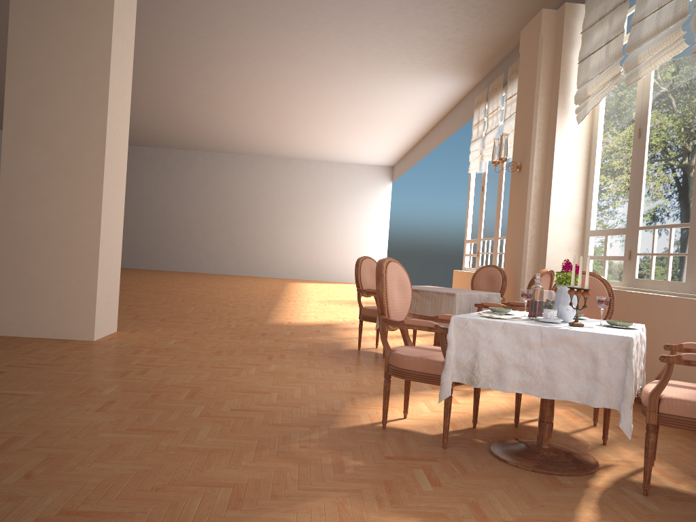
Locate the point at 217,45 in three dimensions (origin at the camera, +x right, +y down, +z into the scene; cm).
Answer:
(-201, -342, 927)

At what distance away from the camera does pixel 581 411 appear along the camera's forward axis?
13.1 ft

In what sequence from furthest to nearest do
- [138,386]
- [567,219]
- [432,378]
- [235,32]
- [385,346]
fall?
[235,32]
[567,219]
[138,386]
[385,346]
[432,378]

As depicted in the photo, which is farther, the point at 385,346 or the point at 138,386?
the point at 138,386

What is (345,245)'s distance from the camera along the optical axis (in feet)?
66.3

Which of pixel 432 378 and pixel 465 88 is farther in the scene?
pixel 465 88

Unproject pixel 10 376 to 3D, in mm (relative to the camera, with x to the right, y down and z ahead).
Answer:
(-2174, 695, 3883)

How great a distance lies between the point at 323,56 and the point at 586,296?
7722 mm

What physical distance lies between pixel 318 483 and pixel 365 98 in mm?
10266

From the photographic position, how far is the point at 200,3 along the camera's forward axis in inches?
302

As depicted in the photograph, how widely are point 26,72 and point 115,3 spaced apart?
992 mm

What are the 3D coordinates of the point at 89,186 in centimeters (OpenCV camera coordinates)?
(-231, -73, 538)

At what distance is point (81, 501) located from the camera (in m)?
2.12

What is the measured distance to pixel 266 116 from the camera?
550 inches

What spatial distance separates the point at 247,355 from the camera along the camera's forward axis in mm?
5242

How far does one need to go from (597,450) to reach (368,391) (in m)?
1.55

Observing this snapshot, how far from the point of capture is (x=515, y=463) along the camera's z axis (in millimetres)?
2804

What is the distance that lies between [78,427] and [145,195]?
17890 mm

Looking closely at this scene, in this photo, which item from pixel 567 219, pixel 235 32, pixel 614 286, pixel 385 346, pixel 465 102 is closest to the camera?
pixel 385 346

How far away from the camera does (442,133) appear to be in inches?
506

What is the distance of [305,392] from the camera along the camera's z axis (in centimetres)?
400

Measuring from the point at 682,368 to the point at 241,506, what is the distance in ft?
10.2
